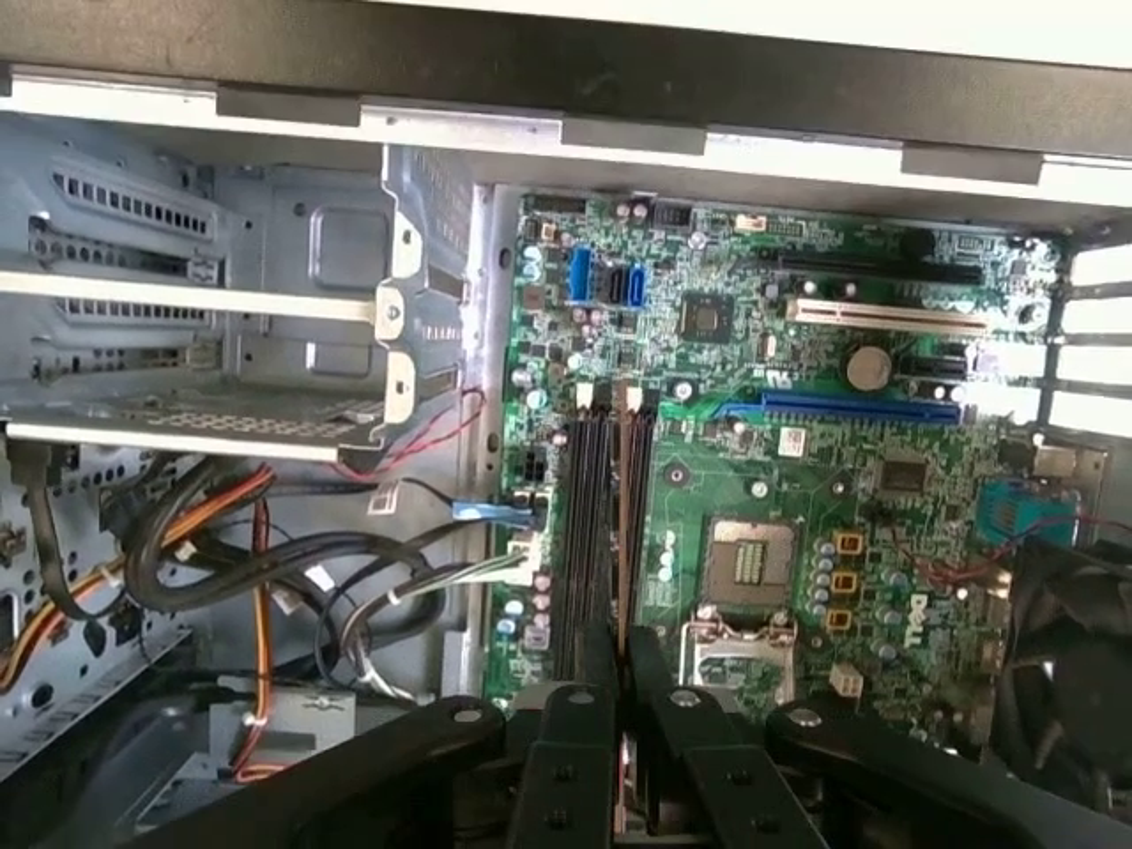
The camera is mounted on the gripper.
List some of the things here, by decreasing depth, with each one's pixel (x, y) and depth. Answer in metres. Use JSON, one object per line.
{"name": "black cable", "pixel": [428, 611], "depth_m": 0.336}
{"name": "red cable", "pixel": [947, 575], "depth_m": 0.328}
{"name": "black cable", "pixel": [283, 489], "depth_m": 0.321}
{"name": "green motherboard", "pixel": [830, 404], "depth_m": 0.316}
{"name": "orange cable", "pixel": [244, 772], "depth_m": 0.292}
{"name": "black cable", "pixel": [294, 556], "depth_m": 0.275}
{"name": "black cable", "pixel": [121, 506], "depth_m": 0.265}
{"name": "black cooling fan", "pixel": [1062, 722], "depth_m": 0.249}
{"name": "black cable", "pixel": [30, 462], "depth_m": 0.188}

